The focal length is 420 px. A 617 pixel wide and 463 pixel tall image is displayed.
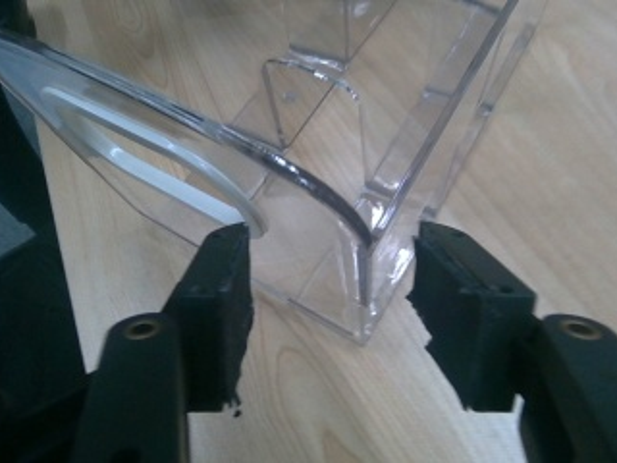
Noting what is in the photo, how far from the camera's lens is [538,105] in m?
0.25

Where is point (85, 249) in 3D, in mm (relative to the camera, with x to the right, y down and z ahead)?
(-135, 11, 250)

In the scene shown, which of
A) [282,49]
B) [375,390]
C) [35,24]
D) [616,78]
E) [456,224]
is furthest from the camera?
[35,24]

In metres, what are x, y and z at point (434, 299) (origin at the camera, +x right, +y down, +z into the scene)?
(0.026, 0.014, 0.087)

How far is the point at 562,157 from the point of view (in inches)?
9.06

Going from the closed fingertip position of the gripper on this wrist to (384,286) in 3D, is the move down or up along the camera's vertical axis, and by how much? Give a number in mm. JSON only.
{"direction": "down", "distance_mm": 21}

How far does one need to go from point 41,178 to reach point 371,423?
0.44 m

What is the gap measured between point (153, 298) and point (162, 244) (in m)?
0.03

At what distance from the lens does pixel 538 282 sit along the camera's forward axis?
0.664 ft

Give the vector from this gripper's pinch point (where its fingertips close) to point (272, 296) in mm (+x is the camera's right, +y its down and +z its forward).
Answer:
(-25, 27, 106)

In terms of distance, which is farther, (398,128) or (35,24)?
(35,24)

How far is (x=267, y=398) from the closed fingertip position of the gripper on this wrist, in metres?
0.11

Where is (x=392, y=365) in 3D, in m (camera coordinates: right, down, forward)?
(0.039, 0.062, 0.196)

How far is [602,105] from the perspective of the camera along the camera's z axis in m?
0.24

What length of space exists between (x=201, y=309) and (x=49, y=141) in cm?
29.2

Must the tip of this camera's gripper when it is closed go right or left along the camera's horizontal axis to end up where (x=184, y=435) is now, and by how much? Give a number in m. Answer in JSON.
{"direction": "left", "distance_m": 0.021}

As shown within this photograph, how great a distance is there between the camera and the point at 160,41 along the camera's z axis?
327mm

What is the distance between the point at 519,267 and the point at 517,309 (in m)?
0.15

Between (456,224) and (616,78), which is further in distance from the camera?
(616,78)

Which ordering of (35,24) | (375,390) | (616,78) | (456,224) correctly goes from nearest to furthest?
(375,390) < (456,224) < (616,78) < (35,24)

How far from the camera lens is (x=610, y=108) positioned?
0.785ft

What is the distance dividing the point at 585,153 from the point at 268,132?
0.18m

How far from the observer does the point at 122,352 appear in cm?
6.3

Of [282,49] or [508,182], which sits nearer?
[508,182]

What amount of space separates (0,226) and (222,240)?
1232mm

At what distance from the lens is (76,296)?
0.776ft

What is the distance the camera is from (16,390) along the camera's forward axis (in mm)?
268
